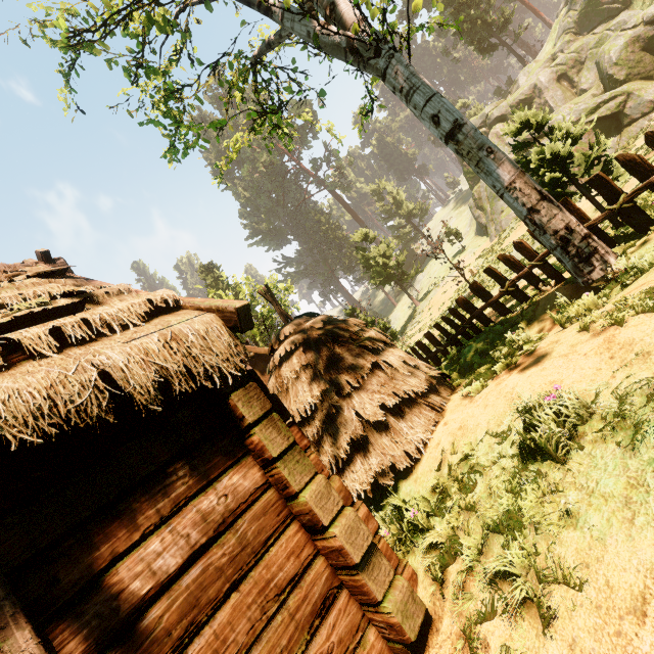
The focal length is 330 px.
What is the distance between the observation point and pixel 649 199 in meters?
7.15

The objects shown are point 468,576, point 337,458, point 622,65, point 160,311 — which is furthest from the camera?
point 622,65

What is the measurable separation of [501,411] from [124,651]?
13.0ft

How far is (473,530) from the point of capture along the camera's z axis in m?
3.07

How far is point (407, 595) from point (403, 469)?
2076 mm

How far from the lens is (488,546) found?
112 inches

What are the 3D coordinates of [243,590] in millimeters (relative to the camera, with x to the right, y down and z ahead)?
(-653, 2062, 2562)

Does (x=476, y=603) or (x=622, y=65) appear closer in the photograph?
(x=476, y=603)

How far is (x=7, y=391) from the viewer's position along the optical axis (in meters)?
2.13

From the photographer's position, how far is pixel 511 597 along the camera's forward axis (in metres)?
2.40

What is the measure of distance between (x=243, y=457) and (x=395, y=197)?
56820 millimetres

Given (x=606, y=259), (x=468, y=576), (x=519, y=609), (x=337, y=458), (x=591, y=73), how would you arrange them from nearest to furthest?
1. (x=519, y=609)
2. (x=468, y=576)
3. (x=337, y=458)
4. (x=606, y=259)
5. (x=591, y=73)

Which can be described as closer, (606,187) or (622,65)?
(606,187)

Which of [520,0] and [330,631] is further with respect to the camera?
[520,0]

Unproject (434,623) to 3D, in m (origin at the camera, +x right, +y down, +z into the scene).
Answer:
(0.95, 2.62, 2.88)

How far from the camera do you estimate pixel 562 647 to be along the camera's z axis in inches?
75.7

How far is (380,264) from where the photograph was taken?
35312 mm

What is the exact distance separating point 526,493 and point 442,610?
50.4 inches

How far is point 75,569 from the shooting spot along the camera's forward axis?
2150 mm

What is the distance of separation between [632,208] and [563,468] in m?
5.47

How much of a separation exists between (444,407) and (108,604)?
439 centimetres

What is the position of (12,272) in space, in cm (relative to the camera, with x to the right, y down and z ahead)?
(-537, -93, 559)

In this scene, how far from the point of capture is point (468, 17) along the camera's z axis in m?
34.1
